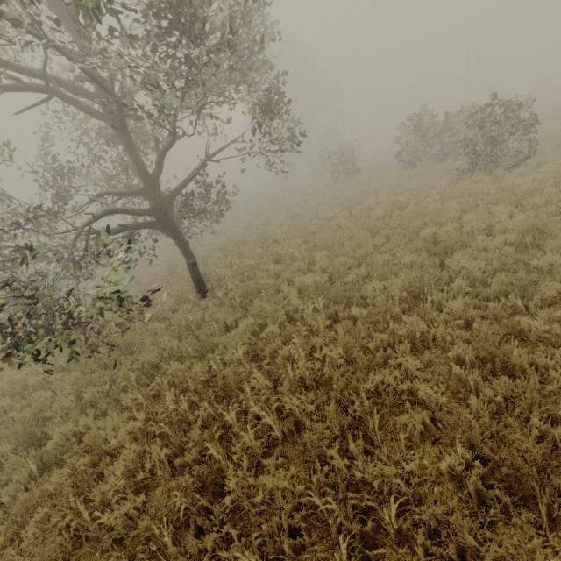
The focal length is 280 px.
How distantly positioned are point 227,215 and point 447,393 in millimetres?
29523

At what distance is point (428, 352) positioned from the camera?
16.1 feet

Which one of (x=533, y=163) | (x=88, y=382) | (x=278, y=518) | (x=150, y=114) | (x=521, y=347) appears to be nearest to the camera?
(x=278, y=518)

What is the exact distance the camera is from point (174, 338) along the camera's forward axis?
795 cm

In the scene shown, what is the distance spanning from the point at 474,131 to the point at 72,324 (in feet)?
51.2

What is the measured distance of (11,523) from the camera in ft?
14.6

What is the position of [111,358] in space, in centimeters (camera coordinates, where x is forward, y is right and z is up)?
(837, -503, -234)

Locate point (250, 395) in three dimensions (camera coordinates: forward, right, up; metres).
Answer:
(4.26, -0.46, -1.75)

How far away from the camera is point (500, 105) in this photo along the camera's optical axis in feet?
38.0

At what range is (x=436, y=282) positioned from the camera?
5973mm

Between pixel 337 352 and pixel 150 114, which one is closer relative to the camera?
pixel 337 352

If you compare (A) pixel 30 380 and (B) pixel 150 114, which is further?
(A) pixel 30 380

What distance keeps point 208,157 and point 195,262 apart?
3761mm

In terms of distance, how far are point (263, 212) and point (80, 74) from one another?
16.7 meters

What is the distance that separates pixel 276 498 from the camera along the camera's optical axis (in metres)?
3.30

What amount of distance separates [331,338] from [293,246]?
21.0 feet

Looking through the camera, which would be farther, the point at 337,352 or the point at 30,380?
the point at 30,380

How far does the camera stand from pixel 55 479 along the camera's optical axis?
4.55 meters

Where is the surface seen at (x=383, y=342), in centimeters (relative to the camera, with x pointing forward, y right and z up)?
(530, 195, -117)

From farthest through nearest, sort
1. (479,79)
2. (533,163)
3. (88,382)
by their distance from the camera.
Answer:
(479,79)
(533,163)
(88,382)

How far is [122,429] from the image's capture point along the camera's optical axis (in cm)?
473

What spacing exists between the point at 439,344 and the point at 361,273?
2766 mm
